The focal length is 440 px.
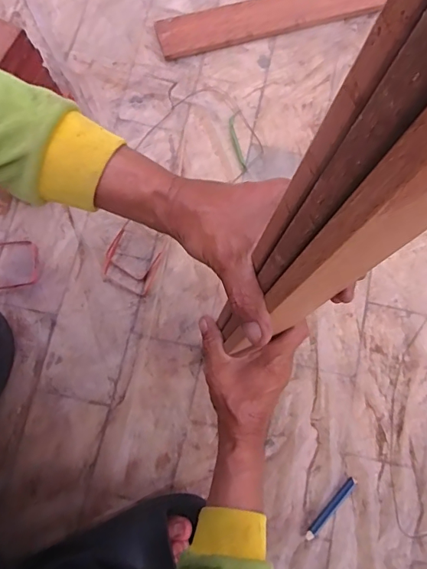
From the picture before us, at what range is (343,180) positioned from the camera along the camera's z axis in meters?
0.15

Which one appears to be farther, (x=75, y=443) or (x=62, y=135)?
(x=75, y=443)

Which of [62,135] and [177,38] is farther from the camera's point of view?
[177,38]

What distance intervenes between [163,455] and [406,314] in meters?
0.37

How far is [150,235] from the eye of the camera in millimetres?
623

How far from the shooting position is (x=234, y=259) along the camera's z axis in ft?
0.84

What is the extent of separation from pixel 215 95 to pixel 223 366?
1.465 ft

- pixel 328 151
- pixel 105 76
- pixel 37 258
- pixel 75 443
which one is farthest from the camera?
pixel 105 76

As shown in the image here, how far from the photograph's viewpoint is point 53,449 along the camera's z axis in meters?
0.56

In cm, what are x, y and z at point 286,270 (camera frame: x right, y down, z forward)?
(3.6, -0.7, 21.6)

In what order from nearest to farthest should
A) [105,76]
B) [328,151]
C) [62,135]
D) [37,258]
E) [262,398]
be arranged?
[328,151]
[62,135]
[262,398]
[37,258]
[105,76]

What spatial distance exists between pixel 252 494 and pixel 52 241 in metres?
0.43

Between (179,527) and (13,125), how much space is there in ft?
1.46

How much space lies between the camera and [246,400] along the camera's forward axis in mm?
393

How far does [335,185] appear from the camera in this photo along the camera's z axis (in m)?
0.15

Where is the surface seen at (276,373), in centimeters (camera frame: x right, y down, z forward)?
(5.7, 8.0, 39.1)

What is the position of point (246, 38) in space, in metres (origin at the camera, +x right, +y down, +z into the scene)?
(0.051, -0.373, 0.679)

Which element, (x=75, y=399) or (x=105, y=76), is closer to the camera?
(x=75, y=399)

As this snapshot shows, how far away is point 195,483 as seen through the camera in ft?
1.78

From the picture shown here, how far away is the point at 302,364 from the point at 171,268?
0.22m

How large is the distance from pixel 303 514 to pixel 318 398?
0.14 meters

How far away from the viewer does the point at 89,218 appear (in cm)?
63.1

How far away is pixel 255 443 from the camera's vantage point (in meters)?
0.39
